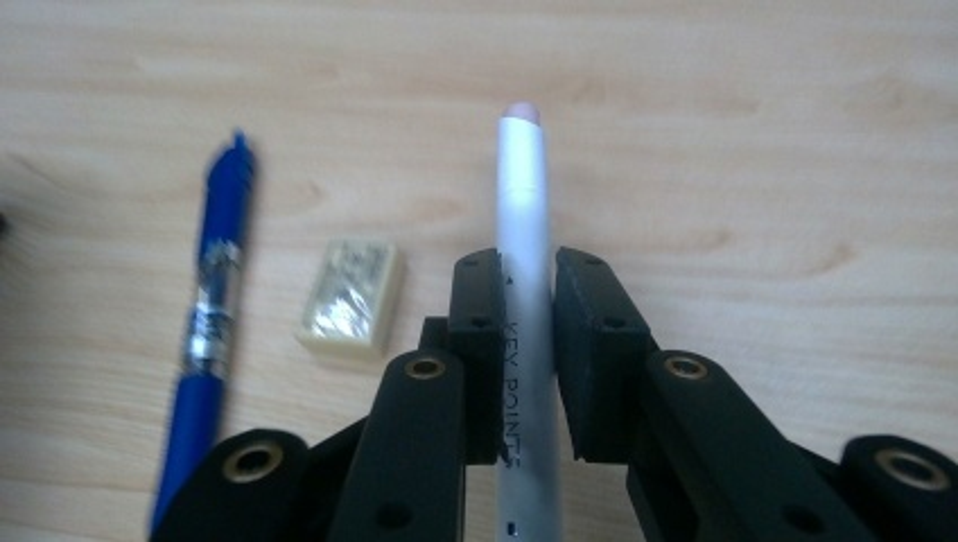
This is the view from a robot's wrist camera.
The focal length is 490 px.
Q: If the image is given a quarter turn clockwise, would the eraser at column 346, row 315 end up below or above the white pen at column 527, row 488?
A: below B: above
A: B: above
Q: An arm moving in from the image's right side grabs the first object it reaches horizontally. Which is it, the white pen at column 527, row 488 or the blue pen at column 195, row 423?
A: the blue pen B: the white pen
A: B: the white pen
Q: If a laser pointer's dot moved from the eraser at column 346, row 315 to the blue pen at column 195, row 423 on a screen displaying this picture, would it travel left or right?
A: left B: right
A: A: left
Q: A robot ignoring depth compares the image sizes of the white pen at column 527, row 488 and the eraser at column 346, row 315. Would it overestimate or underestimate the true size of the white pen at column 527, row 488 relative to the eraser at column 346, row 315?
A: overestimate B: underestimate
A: A: overestimate
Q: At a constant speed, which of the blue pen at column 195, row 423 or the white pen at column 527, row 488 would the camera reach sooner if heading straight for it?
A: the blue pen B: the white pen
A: B: the white pen
